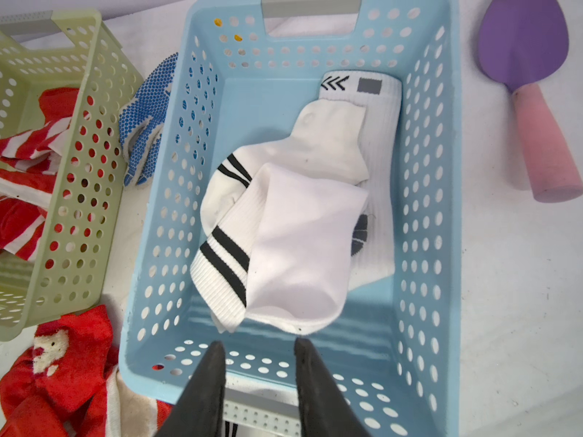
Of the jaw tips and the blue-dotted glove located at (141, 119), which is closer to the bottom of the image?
the jaw tips

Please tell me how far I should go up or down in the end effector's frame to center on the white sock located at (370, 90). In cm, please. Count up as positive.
8.1

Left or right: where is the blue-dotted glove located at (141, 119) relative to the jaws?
left

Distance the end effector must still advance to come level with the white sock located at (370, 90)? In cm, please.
20.4

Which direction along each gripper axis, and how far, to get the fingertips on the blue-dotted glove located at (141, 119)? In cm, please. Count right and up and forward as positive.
(-13.8, 5.2, 23.8)

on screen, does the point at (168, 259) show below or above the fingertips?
above

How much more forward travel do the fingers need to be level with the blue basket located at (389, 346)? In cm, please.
8.0

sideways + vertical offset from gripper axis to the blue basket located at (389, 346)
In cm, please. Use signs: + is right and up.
(11.3, -10.3)

